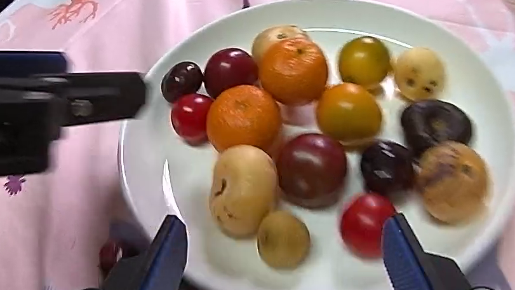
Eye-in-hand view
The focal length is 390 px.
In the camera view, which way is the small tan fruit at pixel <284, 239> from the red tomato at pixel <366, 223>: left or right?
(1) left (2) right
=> (1)
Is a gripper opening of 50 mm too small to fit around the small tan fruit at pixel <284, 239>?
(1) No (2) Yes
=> (1)
